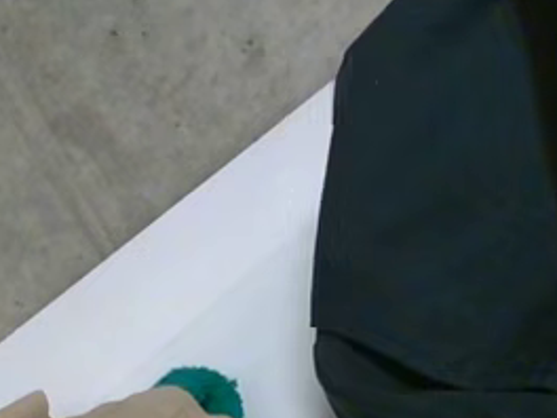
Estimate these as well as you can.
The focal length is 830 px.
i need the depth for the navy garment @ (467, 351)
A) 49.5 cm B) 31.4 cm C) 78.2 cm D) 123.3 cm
B) 31.4 cm
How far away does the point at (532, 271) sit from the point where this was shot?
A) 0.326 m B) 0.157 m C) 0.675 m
A) 0.326 m
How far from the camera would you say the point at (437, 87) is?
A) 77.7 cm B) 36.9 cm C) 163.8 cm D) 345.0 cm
B) 36.9 cm
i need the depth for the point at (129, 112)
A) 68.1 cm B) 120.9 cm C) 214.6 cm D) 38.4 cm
A) 68.1 cm
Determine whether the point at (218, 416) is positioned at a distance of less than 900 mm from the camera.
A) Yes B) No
A) Yes
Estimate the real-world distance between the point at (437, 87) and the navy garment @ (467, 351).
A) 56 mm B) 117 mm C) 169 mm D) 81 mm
B) 117 mm
